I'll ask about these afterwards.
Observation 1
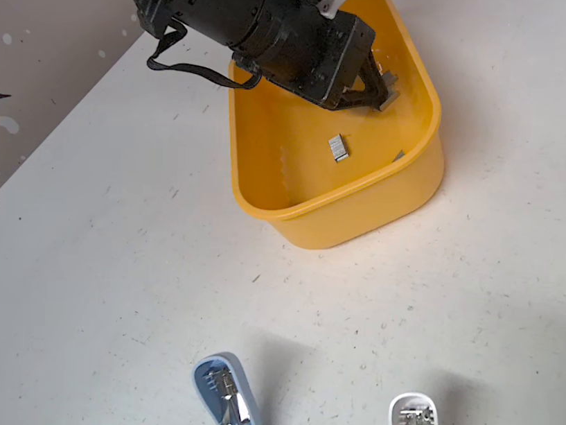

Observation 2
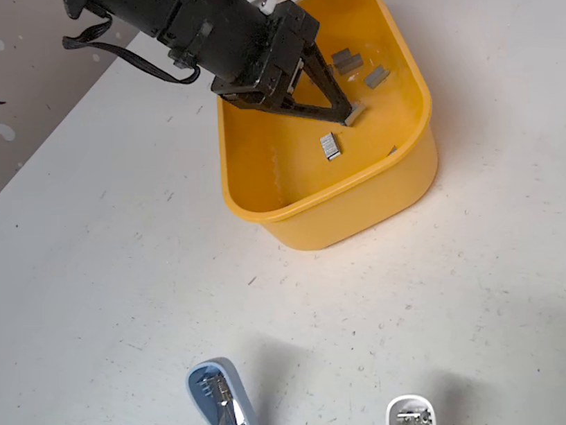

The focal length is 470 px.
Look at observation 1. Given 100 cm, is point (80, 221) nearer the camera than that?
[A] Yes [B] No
A
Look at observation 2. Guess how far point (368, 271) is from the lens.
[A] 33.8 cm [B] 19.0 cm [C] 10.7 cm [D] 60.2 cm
A
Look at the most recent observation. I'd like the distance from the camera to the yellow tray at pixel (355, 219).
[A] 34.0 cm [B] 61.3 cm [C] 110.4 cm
A
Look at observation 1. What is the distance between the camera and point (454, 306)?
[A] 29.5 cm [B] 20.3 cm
A
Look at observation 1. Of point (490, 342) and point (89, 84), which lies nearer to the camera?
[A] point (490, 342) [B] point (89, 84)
A
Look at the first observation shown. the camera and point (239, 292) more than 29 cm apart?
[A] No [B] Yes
B
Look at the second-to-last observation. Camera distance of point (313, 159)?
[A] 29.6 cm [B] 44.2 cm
B
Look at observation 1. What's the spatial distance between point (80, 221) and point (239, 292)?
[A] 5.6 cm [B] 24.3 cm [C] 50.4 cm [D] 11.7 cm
B
